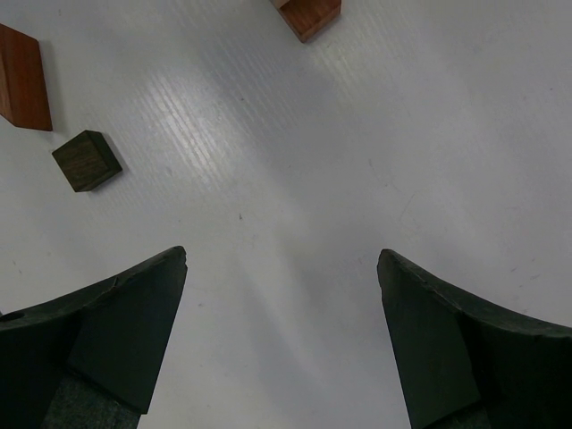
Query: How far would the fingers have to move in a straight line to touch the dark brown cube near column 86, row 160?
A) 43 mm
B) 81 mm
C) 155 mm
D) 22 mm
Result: C) 155 mm
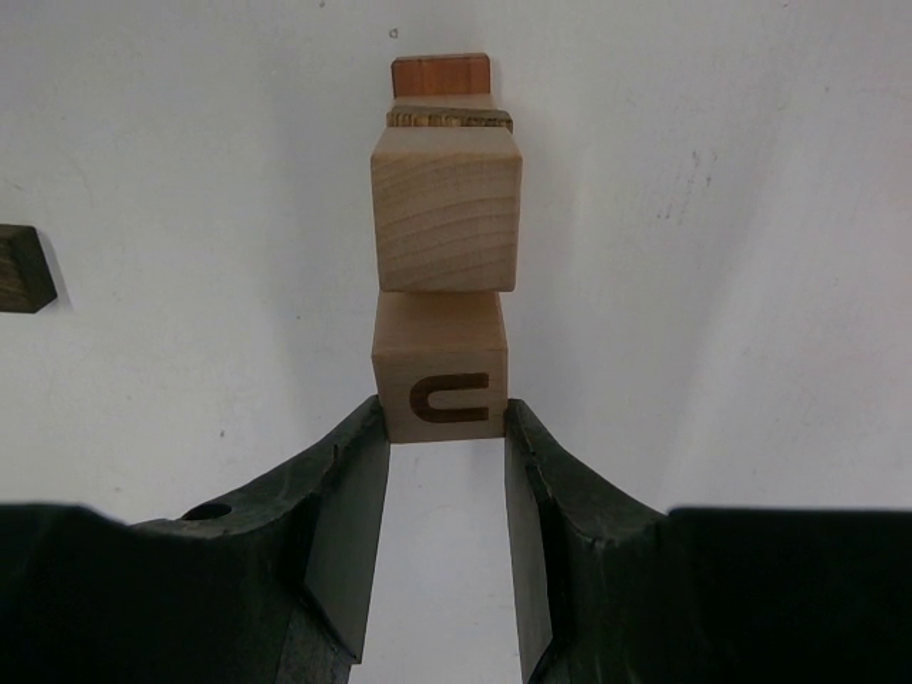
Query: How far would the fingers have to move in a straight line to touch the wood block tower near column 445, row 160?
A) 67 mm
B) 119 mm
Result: A) 67 mm
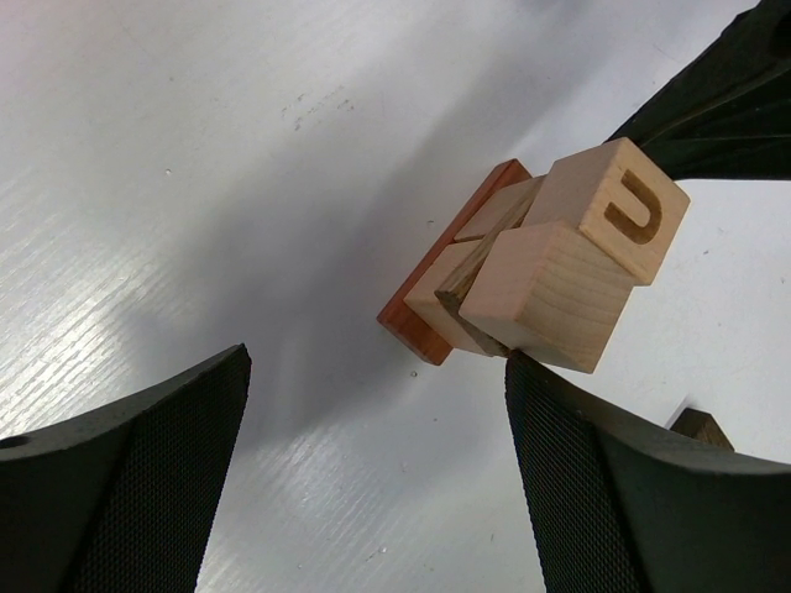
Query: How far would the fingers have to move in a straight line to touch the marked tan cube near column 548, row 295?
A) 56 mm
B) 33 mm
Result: A) 56 mm
